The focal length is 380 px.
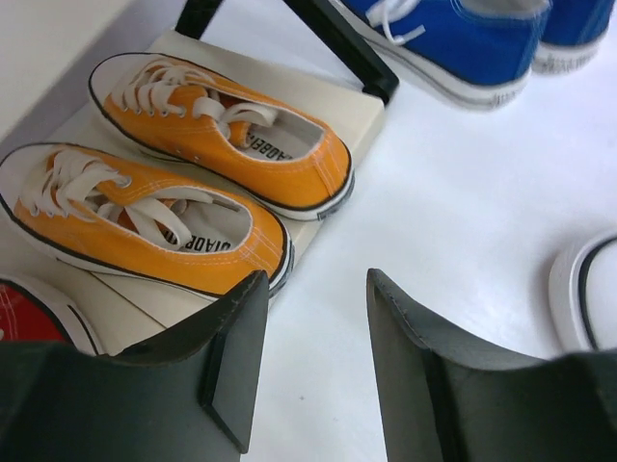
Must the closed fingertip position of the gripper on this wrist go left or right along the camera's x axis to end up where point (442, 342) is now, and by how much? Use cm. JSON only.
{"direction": "right", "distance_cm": 2.6}

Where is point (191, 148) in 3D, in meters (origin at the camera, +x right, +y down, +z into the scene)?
(-0.081, -0.055, 0.250)

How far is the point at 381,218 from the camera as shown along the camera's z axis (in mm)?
286

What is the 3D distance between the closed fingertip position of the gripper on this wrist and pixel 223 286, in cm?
8.5

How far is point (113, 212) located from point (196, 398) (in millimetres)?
200

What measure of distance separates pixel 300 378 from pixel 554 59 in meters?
0.312

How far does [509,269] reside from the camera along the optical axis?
0.256 meters

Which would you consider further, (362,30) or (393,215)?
(362,30)

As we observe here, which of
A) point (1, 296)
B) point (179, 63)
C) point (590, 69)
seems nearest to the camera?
point (1, 296)

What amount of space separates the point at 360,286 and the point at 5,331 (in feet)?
0.743

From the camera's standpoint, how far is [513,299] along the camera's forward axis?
0.248m

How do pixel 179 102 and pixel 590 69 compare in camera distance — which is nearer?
pixel 179 102

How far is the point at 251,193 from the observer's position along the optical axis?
0.255 metres

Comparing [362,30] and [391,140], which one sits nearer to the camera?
[391,140]

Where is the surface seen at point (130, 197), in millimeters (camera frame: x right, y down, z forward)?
(-109, -20, 223)

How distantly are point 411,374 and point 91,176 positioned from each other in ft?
0.664

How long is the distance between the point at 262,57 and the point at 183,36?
7.9cm

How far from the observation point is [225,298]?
0.362 feet

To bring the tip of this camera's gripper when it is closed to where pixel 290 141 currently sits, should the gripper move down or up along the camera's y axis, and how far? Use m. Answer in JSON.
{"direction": "up", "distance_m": 0.084}

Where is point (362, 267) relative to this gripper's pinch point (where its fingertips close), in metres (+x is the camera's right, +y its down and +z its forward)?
(0.035, 0.007, 0.125)

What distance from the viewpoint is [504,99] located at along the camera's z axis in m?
0.299

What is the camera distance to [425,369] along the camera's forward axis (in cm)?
6.8

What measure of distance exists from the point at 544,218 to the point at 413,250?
0.095 metres

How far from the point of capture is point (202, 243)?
0.836 feet

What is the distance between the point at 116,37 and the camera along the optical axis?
0.381m

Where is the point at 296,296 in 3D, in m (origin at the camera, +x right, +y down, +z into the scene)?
(-0.012, 0.047, 0.274)

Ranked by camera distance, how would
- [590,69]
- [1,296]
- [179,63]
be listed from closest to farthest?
[1,296]
[179,63]
[590,69]
